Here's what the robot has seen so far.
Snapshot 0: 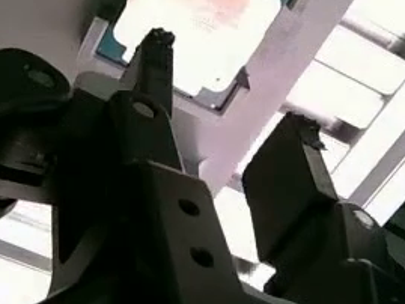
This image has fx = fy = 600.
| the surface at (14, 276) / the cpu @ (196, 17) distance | 0.16 metres |
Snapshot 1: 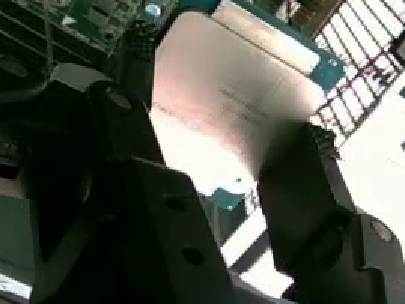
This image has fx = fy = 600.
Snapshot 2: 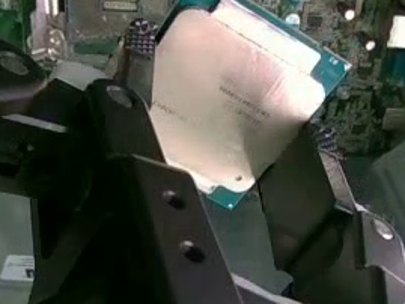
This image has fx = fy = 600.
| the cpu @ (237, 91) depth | 0.14 metres |
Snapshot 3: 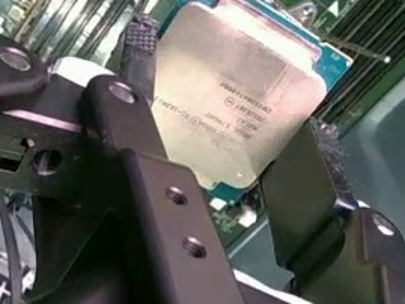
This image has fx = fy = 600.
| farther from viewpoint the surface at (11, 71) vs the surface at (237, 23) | the surface at (237, 23) |
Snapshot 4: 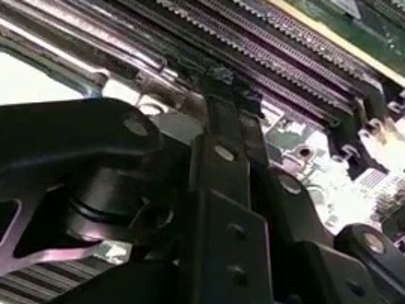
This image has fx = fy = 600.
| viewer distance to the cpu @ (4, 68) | 0.15 metres |
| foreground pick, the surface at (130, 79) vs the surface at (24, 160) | the surface at (24, 160) |
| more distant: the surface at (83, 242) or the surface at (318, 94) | the surface at (318, 94) |
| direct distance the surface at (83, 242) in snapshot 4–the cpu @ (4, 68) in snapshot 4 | 0.06 metres |
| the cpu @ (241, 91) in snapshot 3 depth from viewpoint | 0.15 metres |
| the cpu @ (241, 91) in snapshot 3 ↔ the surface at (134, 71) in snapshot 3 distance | 0.03 metres |
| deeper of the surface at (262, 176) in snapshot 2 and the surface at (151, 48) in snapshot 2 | the surface at (262, 176) in snapshot 2 |
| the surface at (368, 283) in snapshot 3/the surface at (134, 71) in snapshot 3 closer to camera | the surface at (368, 283) in snapshot 3 |
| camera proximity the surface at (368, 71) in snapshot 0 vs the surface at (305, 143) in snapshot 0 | the surface at (305, 143) in snapshot 0 |
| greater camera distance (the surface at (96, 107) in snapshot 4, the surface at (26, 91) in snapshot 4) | the surface at (26, 91) in snapshot 4 |
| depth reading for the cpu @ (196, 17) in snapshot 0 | 0.19 metres |
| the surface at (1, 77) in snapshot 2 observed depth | 0.10 metres |
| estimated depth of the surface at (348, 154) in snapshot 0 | 0.24 metres |
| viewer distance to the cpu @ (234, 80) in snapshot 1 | 0.14 metres |
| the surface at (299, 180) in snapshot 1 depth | 0.14 metres |
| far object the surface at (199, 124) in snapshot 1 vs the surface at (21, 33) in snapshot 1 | the surface at (21, 33) in snapshot 1 |
